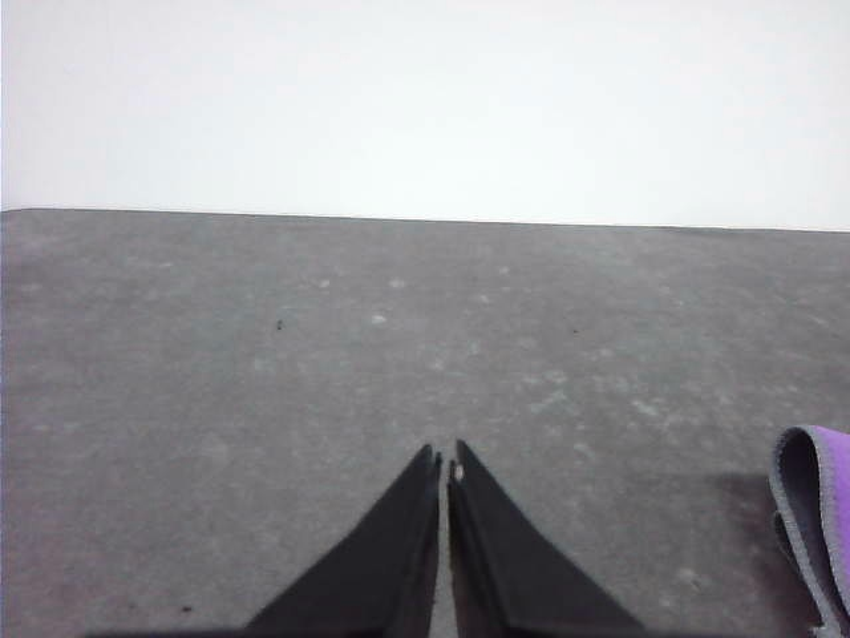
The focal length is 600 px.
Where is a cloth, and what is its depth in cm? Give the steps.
Pixel: (813, 520)
Edge pixels: (809, 425), (809, 594)
Size in pixels = 594 - 425 = 169 px
Real size ≈ 7.7 cm
Depth = focal length · real size / size in pixels = 600 · 7.7 / 169 = 27.3 cm
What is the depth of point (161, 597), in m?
0.250
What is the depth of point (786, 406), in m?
0.413
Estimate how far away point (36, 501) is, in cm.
29.1
